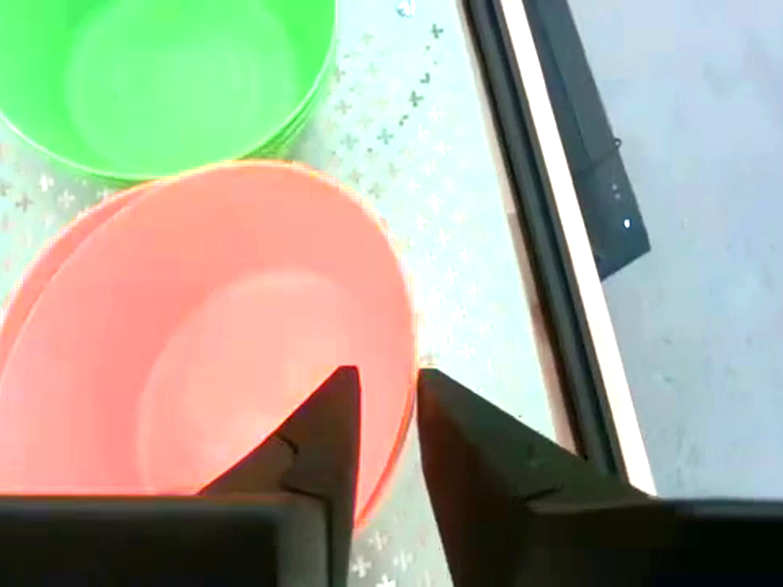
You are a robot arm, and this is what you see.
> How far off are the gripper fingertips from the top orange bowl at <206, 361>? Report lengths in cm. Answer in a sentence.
The top orange bowl at <206, 361> is 7.6 centimetres away.
